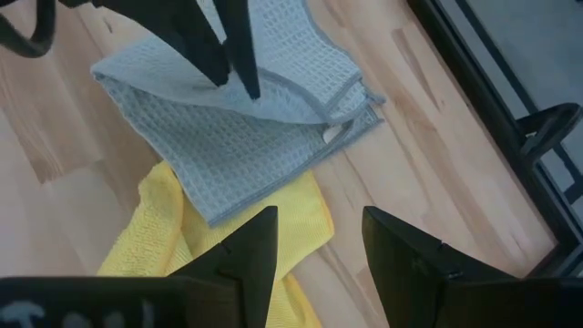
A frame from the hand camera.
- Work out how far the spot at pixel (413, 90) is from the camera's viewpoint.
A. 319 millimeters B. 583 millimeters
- A
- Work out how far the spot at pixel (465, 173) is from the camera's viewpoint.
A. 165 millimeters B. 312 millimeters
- B
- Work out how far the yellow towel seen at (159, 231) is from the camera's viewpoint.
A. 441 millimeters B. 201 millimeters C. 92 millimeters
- B
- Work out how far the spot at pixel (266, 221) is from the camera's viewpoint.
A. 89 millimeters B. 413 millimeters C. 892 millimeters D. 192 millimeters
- A
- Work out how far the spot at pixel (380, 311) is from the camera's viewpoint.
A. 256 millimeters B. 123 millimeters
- A
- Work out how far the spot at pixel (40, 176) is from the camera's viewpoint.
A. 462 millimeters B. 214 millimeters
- B
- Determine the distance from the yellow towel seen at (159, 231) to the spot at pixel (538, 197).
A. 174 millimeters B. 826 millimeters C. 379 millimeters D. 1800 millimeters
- C
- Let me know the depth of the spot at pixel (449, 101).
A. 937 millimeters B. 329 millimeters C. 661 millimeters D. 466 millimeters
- B
